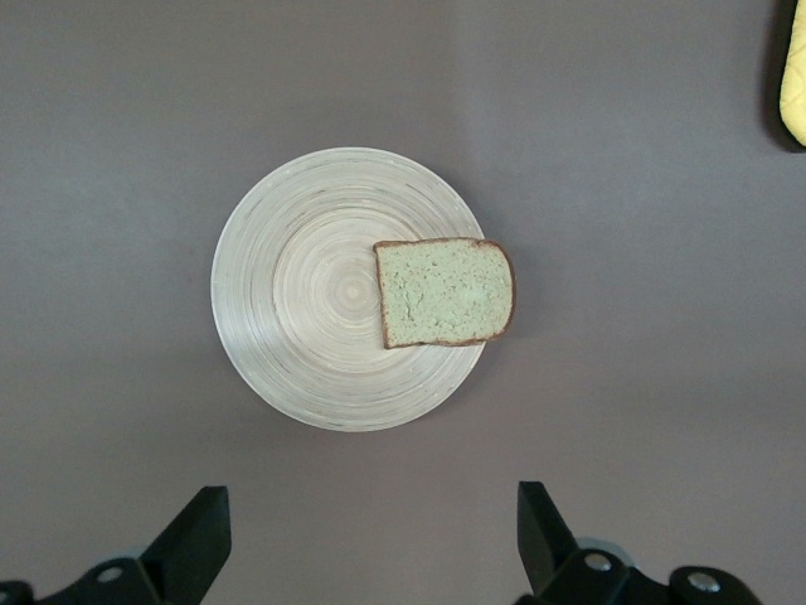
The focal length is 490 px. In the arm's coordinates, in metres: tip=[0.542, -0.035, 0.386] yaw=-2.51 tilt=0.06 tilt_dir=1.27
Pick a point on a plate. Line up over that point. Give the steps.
Plate: at (291, 304)
Where the gripper would land: (413, 325)
Gap right in the picture ≈ -0.137 m
Gap up in the picture ≈ 0.021 m
Picture right, in the arm's axes = (cos(yaw), sin(yaw)) = (cos(-2.51), sin(-2.51)) = (-0.807, -0.590)
Picture up, in the arm's axes = (-sin(yaw), cos(yaw)) = (0.590, -0.807)
Move = gap right * picture right + gap up * picture up = -0.137 * (-0.807, -0.590) + 0.021 * (0.590, -0.807) = (0.123, 0.064) m
Target = tip + move = (0.542, -0.035) + (0.123, 0.064) = (0.665, 0.029) m
Length of the move = sqrt(0.123^2 + 0.064^2) = 0.139 m
Lined up before moving (within 0.02 m)? 0.139 >= 0.02, so no
